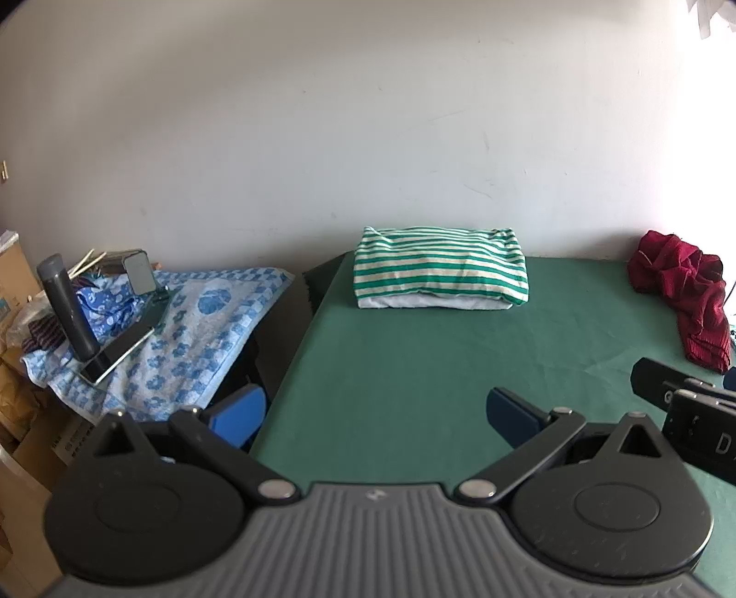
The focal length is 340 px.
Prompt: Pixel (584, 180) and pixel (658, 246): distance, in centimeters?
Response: ~21.5 centimetres

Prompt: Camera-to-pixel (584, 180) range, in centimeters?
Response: ~57.5 centimetres

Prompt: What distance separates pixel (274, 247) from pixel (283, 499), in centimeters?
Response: ~74.7 centimetres

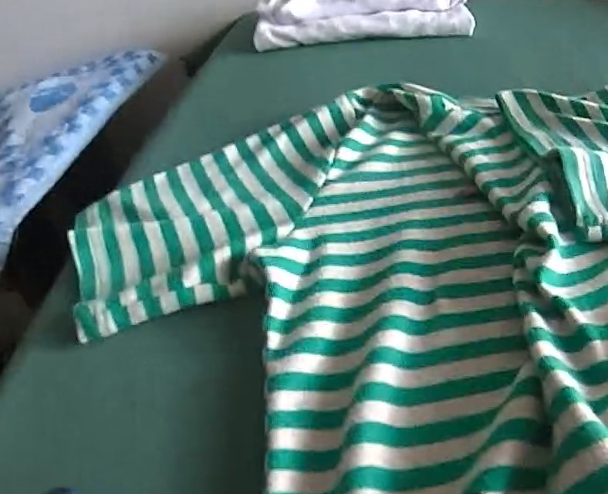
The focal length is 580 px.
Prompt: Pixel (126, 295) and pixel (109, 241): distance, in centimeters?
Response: ~6.3 centimetres

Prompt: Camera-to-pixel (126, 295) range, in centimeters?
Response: ~30.9 centimetres

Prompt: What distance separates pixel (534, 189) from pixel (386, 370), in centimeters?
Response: ~15.5 centimetres

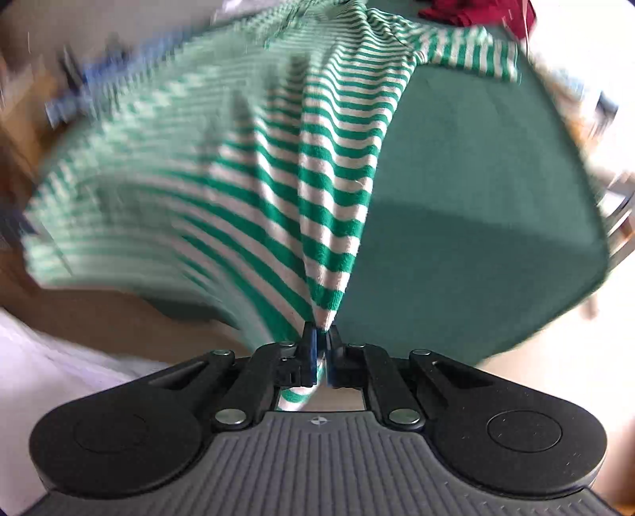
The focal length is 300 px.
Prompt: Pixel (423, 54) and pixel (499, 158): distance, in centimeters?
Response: ~18.3 centimetres

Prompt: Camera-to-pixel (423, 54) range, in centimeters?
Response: ~26.7 centimetres

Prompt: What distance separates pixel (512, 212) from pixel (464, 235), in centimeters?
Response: ~3.9 centimetres

